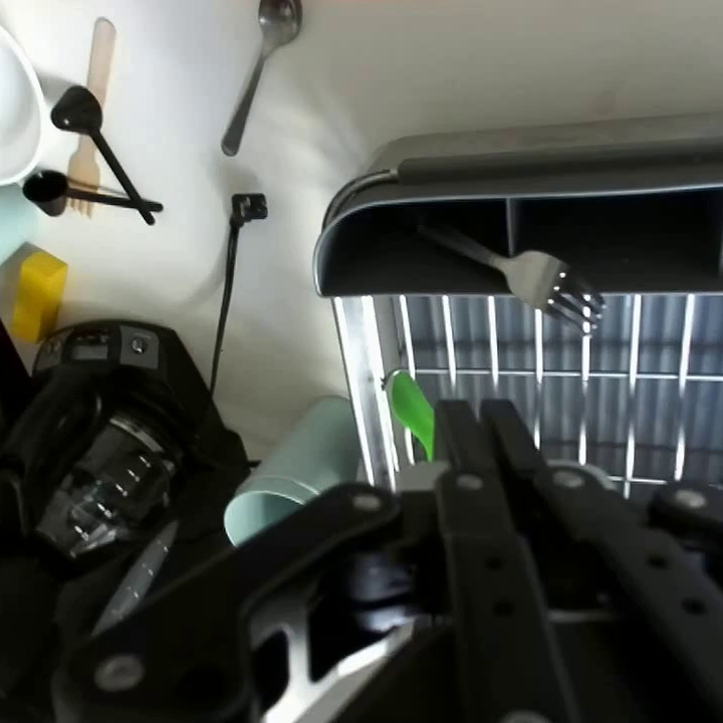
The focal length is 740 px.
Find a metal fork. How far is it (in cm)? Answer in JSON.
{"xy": [542, 282], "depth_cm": 35.6}
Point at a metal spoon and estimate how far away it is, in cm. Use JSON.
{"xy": [279, 28], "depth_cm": 47.7}
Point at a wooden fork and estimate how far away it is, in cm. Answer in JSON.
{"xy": [82, 167], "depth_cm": 58.5}
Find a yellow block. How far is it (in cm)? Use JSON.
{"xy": [42, 277], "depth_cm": 63.0}
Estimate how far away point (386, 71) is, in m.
0.479
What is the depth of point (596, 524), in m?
0.110
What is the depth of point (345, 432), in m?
0.600
